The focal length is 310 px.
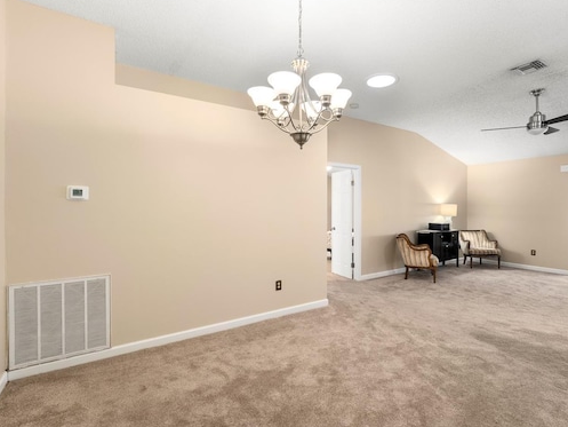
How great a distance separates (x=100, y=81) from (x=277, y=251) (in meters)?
2.39

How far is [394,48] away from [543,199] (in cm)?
548

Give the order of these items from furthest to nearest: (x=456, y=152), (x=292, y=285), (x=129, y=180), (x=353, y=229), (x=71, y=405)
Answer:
(x=456, y=152) > (x=353, y=229) > (x=292, y=285) > (x=129, y=180) > (x=71, y=405)

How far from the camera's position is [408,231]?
19.8 ft

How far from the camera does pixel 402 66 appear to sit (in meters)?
3.20

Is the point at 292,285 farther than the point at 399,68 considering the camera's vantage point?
Yes

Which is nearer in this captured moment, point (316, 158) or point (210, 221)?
point (210, 221)

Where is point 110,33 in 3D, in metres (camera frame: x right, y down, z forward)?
(-1.51, -1.57, 2.77)

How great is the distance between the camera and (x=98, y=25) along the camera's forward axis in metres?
2.74

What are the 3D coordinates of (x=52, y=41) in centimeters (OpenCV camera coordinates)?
(-186, -139, 260)

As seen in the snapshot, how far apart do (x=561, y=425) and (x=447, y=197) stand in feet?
18.6

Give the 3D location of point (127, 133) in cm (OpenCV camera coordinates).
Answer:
(-140, -72, 286)

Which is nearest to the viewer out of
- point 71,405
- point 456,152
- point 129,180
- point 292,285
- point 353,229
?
point 71,405

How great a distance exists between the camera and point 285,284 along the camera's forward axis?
3778mm

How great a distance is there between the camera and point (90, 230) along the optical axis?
8.99ft

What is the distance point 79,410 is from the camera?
2109mm

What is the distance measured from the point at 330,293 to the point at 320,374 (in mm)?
2293

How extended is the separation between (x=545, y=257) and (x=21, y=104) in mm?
8361

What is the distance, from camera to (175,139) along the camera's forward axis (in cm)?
308

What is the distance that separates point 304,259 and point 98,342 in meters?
2.24

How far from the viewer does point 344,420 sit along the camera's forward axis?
1.90 m

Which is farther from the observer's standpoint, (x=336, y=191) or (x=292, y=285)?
(x=336, y=191)

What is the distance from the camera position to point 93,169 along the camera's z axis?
273 cm
